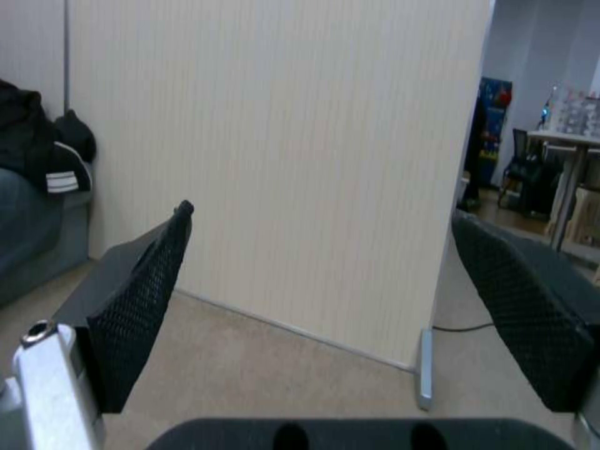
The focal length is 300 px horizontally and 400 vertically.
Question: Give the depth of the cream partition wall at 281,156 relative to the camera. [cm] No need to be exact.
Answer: The range from the camera to the cream partition wall at 281,156 is 90 cm.

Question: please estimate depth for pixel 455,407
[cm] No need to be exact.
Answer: Pixel 455,407 has a depth from the camera of 82 cm.

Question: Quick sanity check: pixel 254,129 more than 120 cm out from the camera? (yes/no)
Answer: No.

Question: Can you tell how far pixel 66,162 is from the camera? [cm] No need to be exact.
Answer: The camera sees pixel 66,162 at a depth of 93 cm.

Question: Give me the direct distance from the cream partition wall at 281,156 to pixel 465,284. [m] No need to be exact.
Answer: The segment joining the cream partition wall at 281,156 and pixel 465,284 has a length of 1.19 m.

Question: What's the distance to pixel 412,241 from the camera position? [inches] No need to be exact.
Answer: Pixel 412,241 appears at a camera distance of 34 in.

